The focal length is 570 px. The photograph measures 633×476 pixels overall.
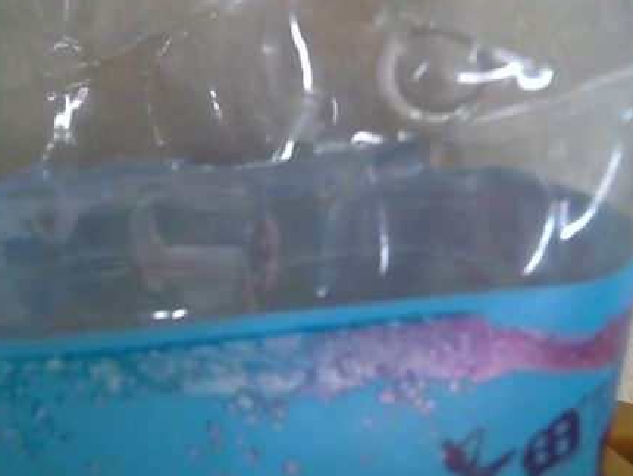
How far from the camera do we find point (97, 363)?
42mm

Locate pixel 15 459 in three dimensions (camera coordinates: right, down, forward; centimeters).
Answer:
(-2.3, 1.7, 4.3)

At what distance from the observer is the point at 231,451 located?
0.044 m

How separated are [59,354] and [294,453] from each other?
0.019m

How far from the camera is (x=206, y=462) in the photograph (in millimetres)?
44

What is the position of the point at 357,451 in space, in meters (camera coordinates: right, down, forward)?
(0.003, 0.017, 0.046)

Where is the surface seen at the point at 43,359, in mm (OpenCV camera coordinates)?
(-20, 9, 42)

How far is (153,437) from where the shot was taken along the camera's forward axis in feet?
0.141

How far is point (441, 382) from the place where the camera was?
1.89 inches

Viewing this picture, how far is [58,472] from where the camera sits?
4.3 cm

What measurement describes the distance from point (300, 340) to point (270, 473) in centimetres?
1.0

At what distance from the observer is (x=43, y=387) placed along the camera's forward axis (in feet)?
0.138

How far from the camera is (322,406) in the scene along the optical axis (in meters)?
0.045

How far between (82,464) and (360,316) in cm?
2.4

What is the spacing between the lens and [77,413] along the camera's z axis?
0.042 m
